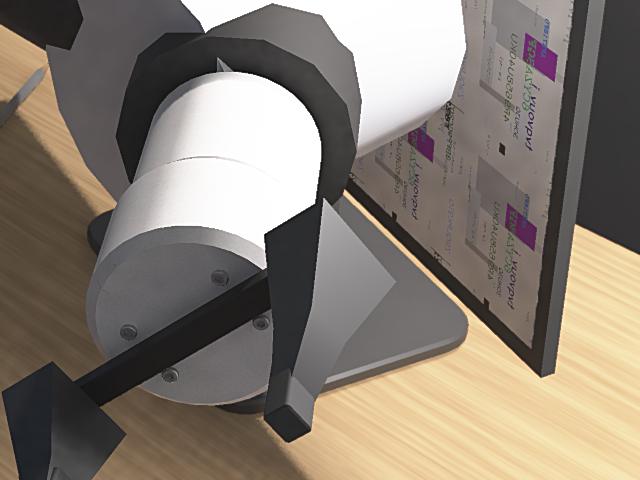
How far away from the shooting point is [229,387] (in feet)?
1.579

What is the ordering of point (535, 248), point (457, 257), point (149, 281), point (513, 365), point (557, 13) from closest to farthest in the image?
point (149, 281) < point (557, 13) < point (535, 248) < point (457, 257) < point (513, 365)

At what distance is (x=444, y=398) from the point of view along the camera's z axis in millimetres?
924

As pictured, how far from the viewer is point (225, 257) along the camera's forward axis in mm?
456

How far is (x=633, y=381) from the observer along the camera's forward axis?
94.2cm

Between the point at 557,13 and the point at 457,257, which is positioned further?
the point at 457,257

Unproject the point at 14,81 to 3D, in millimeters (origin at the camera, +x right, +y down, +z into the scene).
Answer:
(-228, -118, 1222)

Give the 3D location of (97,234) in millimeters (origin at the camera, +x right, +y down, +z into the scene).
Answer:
(-140, -3, 1035)

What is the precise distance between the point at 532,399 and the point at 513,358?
0.125 feet

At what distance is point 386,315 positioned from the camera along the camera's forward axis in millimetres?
972

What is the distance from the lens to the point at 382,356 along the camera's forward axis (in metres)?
0.939

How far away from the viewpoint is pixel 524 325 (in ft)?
2.453

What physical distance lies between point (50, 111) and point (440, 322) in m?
0.372

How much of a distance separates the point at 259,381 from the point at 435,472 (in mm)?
409

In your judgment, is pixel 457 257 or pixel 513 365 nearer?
pixel 457 257

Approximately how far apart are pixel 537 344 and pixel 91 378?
313mm

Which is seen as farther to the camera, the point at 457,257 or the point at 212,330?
the point at 457,257

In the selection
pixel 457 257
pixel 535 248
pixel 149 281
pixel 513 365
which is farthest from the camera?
pixel 513 365

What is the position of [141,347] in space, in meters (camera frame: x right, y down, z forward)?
(-0.051, 0.031, 0.470)

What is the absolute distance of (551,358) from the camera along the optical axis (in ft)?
2.442

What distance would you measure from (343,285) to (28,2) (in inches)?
8.60

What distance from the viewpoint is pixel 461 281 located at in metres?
0.789

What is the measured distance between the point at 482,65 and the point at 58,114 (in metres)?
0.527
